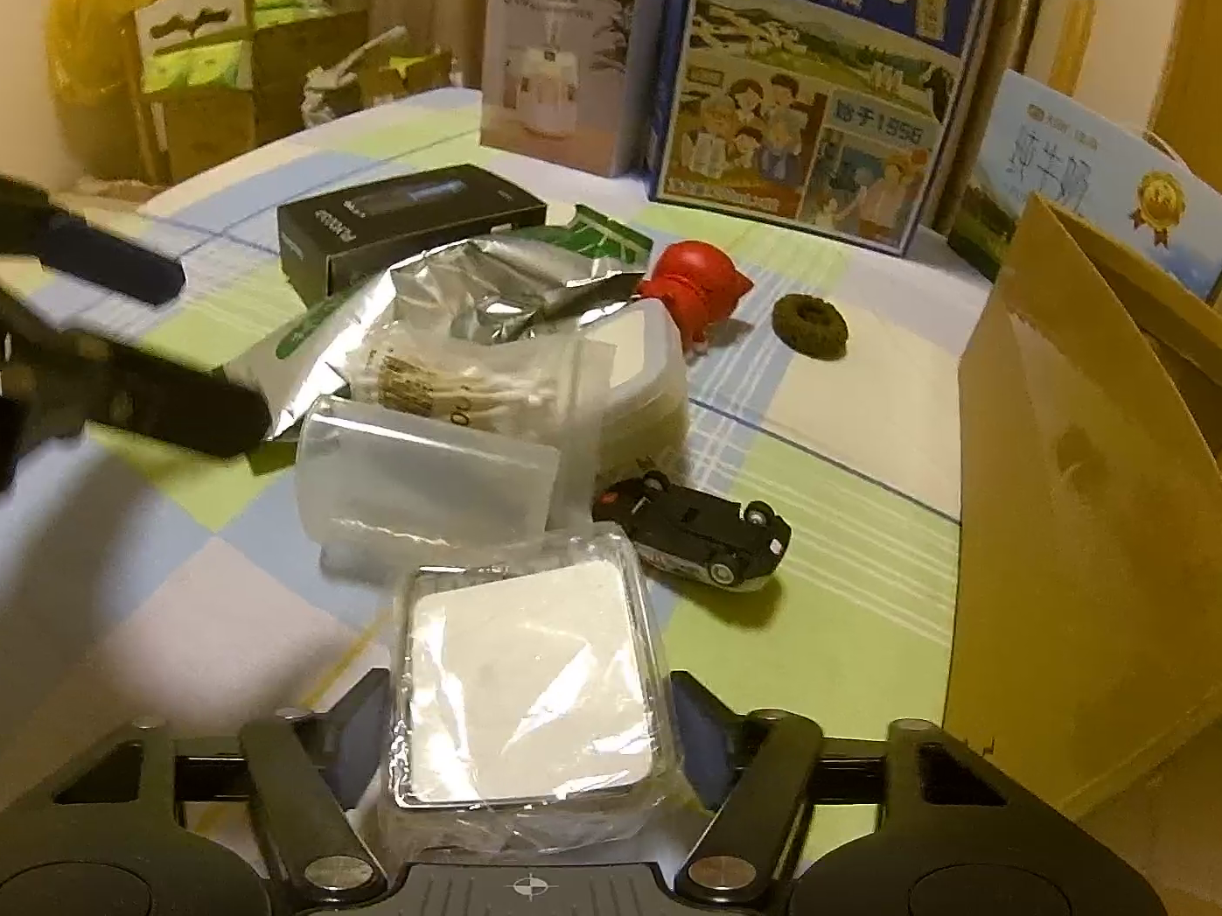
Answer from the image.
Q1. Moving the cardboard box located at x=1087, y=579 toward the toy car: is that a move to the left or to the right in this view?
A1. Left

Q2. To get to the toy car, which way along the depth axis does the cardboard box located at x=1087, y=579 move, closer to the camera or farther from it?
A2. Farther

